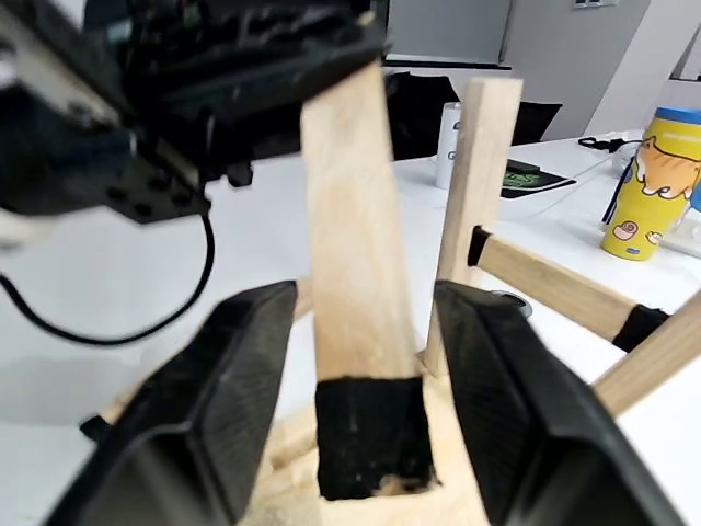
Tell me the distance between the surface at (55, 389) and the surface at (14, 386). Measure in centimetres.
3.4 cm.
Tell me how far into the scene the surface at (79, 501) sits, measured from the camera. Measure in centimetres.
4.2 cm.
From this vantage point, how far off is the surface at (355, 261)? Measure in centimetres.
10.0 cm.
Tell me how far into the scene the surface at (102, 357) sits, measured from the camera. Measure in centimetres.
28.6 cm.
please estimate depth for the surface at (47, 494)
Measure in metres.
0.199 m.
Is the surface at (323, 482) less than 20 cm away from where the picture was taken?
Yep.
